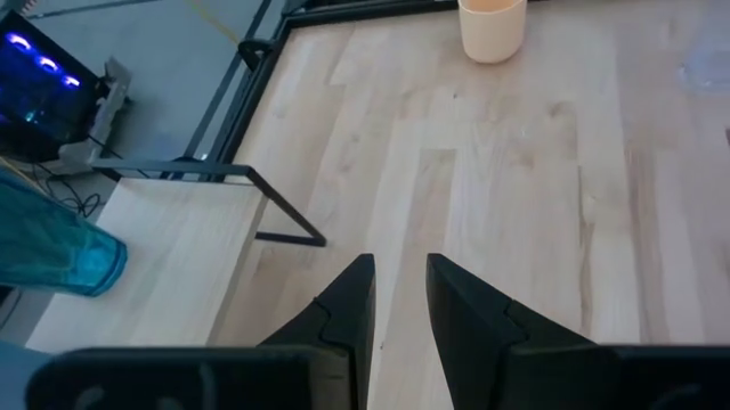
Q: Check whether the shared teal tumbler sits less than 70 centimetres away from the jaw tips.
A: Yes
